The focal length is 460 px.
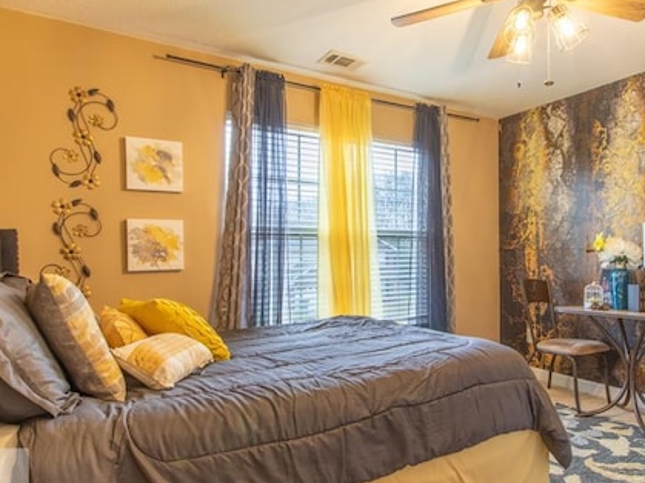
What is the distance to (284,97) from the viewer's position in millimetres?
3450

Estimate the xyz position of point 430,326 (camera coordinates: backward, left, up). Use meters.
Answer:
(-3.89, -0.95, -0.75)

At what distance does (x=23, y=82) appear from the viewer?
2896mm

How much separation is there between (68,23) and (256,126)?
1188 mm

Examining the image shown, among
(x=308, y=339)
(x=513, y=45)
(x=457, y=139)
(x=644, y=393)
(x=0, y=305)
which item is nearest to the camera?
(x=0, y=305)

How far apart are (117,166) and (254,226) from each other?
90cm

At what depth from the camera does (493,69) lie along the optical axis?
131 inches

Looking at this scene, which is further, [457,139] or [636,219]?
[457,139]

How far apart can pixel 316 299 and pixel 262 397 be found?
80.3 inches

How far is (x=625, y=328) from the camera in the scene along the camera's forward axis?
3.33m

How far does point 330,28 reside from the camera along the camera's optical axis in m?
2.89

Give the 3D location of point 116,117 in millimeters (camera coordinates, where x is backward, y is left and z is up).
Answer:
(-3077, 1252, 762)

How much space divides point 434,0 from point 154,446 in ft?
8.04

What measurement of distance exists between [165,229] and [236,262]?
49 centimetres

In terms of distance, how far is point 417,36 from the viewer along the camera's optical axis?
2.91 m

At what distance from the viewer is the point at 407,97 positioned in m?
3.99

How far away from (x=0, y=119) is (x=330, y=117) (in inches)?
79.2

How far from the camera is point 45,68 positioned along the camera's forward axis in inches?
116

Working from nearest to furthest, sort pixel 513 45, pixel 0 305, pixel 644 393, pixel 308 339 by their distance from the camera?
pixel 0 305, pixel 513 45, pixel 308 339, pixel 644 393

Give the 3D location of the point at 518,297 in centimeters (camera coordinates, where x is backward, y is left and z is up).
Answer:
(-424, -191, -55)

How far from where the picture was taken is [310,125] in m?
3.62

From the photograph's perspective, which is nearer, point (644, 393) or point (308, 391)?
point (308, 391)
